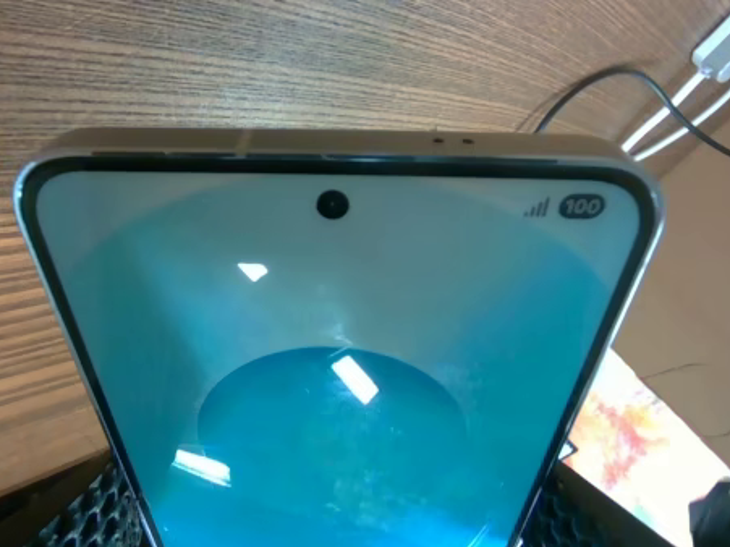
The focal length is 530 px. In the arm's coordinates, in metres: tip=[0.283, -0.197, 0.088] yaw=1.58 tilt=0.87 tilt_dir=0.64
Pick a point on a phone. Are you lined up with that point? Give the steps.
Phone: pixel (342, 293)
Spot straight below the gripper: (329, 479)
Gap right in the image: about 0.010 m
Gap up in the image: about 0.043 m
Image right, in the arm's axes = (cos(yaw), sin(yaw)) = (cos(1.58), sin(1.58)) = (-0.009, 1.000)
Image up, in the arm's axes = (-sin(yaw), cos(yaw)) = (-1.000, -0.009)
Move = gap right * image right + gap up * image up = 0.010 * (-0.009, 1.000) + 0.043 * (-1.000, -0.009) = (-0.043, 0.010) m
Goal = tip + move = (0.283, -0.197) + (-0.043, 0.010) = (0.240, -0.187) m
Distance to move = sqrt((-0.043)^2 + 0.010^2) = 0.044 m
Lined up (within 0.02 m)? 0.044 >= 0.02, so no
